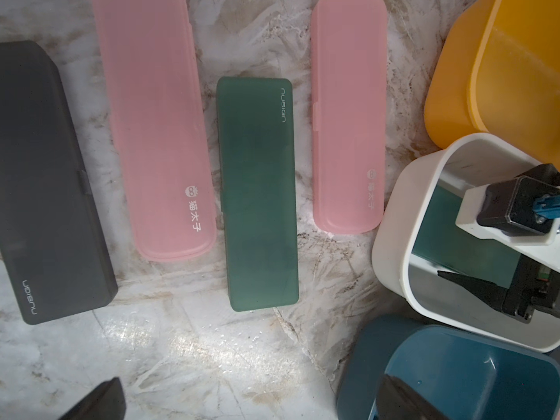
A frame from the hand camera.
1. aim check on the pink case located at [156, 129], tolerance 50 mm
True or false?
false
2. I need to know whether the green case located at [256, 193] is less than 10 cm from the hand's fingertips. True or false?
false
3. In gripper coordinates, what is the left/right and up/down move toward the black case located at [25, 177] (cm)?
17 cm left / 4 cm up
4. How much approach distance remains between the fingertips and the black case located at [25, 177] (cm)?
14 cm
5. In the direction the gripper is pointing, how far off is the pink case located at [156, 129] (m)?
0.18 m
